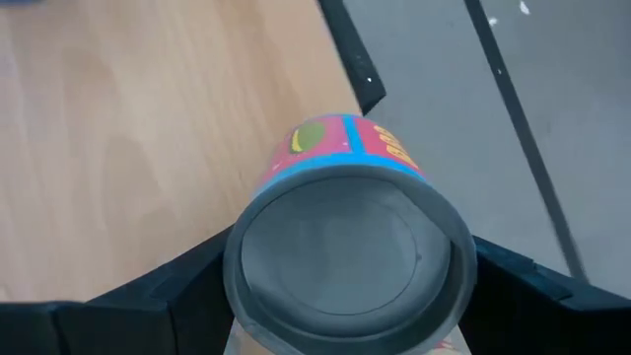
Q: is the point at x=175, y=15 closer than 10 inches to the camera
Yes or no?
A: Yes
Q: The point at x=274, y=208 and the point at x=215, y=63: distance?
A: The point at x=215, y=63 lies at a distance from the point at x=274, y=208 of about 4.9 inches.
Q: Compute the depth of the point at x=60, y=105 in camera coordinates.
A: From the lens, the point at x=60, y=105 is about 6.2 inches away.
